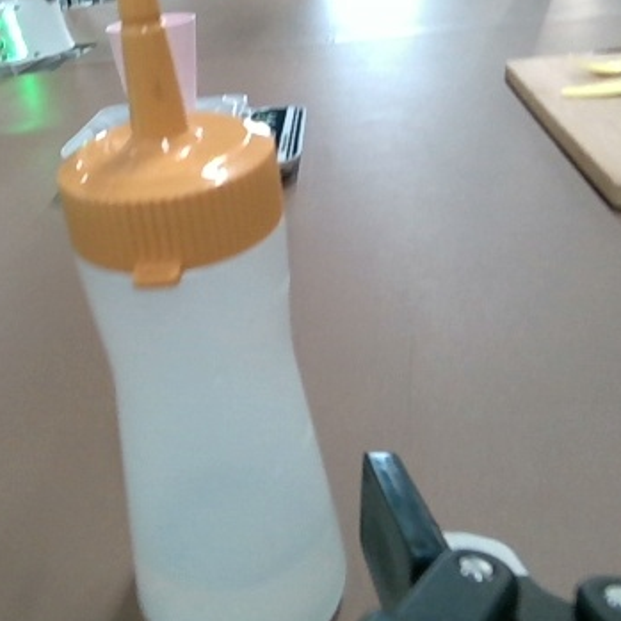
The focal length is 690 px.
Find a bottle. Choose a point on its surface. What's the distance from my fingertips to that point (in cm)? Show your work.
Where the fingertips would meet: at (167, 465), depth ~ 16.4 cm
Bottle: at (169, 194), depth ~ 14.0 cm
Ahead = object depth - fingertip depth = 14.0 - 16.4 = -2.4 cm
Right of the fingertips ~ 0.2 cm
Down from the fingertips ~ -6.4 cm
Straight-line distance = sqrt(ahead**2 + right**2 + down**2) = sqrt((-2.4)**2 + 0.2**2 + (-6.4)**2) = 6.8 cm
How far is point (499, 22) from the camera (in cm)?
95.2
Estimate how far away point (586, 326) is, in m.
0.330
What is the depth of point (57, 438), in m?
0.309
